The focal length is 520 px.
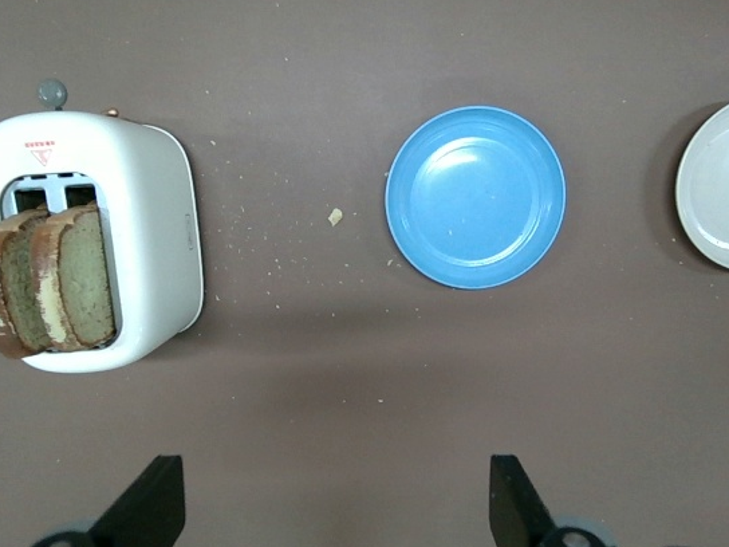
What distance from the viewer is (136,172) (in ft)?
1.45

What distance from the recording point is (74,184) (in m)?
0.43

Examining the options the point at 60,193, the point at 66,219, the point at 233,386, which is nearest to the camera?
the point at 66,219

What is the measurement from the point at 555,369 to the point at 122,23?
2.059 feet

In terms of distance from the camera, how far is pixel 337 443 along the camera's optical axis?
636 millimetres

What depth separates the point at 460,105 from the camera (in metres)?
0.57

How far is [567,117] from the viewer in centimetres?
57.5

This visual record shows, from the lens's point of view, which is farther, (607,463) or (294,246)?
(607,463)

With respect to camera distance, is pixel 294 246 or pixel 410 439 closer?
pixel 294 246

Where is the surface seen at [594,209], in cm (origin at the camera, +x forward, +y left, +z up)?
(59.1, -26.4, 7.3)

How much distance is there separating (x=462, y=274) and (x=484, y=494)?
284mm

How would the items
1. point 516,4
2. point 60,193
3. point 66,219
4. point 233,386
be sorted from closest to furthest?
point 66,219 < point 60,193 < point 516,4 < point 233,386

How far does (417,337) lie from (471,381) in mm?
86

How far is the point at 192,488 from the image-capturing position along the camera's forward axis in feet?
2.12

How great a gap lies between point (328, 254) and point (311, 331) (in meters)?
0.09

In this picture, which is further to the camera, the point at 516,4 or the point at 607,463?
the point at 607,463

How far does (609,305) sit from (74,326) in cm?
55.2

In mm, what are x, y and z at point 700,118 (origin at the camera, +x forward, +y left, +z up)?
(575, -380, 175)

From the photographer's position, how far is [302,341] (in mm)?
615

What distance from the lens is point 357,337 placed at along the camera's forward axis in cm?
61.4

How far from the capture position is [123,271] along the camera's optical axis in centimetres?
43.7

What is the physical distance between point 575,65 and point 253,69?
35.4cm

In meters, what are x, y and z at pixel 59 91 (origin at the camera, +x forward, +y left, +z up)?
(0.431, 0.254, 0.151)
